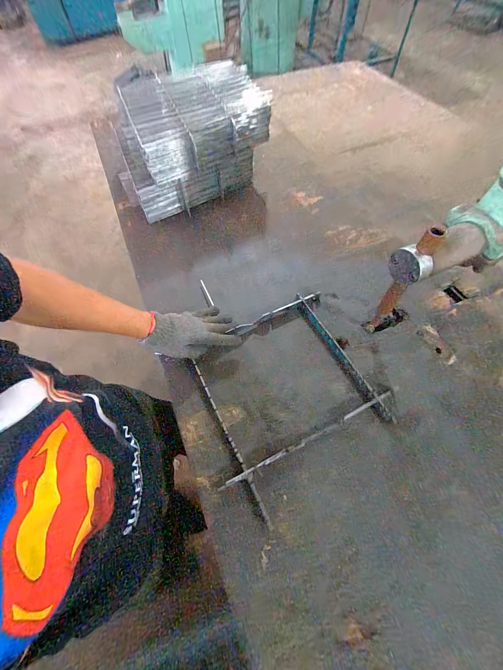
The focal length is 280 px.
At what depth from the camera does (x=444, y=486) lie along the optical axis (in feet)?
1.463

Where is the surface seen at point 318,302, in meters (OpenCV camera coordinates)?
(0.150, -0.071, 0.657)

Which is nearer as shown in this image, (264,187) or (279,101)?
(264,187)

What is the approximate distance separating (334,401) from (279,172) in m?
0.739

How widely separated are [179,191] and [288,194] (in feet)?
1.067

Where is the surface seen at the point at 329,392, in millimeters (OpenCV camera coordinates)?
(148, 115, 550)

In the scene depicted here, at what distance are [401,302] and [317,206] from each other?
1.209 ft

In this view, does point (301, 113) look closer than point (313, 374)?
No

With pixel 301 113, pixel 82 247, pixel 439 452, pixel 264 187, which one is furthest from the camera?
pixel 82 247

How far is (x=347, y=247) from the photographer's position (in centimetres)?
75.2

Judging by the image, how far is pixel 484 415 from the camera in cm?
52.0

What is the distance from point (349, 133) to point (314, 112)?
17.3 centimetres

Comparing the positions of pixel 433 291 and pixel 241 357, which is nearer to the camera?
pixel 241 357

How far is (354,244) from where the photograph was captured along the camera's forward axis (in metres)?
0.752

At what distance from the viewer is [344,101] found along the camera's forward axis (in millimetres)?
1131

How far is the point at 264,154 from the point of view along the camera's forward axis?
0.939 meters

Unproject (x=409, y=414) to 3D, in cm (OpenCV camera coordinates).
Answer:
(28.5, 14.7, 52.2)

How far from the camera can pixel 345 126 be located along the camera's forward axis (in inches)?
41.69

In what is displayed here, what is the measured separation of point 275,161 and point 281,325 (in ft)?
2.052

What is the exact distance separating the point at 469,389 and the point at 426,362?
8.3 cm

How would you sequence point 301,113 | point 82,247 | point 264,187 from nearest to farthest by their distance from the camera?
point 264,187 < point 301,113 < point 82,247

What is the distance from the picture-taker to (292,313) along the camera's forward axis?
63.0 cm

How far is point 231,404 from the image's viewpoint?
537 mm
